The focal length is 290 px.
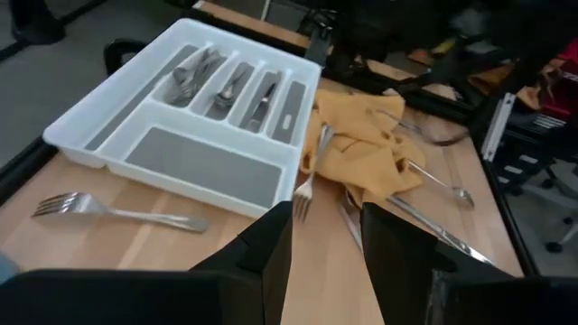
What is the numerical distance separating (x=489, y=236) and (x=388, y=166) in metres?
0.254

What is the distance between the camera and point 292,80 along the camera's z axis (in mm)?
632

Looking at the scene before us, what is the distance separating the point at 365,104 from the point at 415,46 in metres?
0.160

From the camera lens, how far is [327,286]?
36.2 centimetres

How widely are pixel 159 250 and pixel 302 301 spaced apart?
0.582 ft

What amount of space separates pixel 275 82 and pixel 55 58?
180.3cm

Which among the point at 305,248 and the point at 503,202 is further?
the point at 503,202

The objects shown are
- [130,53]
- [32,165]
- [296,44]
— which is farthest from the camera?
[296,44]

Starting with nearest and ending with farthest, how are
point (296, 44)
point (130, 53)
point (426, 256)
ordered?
point (426, 256) → point (130, 53) → point (296, 44)

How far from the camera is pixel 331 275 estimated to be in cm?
37.3

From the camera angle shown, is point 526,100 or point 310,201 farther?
point 526,100

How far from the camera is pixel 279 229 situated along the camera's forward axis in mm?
81

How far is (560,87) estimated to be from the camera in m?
1.479

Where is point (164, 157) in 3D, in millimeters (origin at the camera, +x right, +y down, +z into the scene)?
(-181, -12, 417)

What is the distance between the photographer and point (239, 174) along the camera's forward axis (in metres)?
0.434

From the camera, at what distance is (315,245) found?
39.6 cm

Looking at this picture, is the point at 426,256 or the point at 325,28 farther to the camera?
the point at 325,28

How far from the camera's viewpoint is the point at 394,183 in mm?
408

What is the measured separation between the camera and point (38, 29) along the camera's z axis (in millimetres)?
1741

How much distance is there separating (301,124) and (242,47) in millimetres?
236

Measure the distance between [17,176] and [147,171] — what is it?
0.148 meters

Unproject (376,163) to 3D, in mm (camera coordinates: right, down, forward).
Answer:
(114, -2, 395)

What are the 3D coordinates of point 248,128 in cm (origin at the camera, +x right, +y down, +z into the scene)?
(-7.3, -6.3, 50.0)
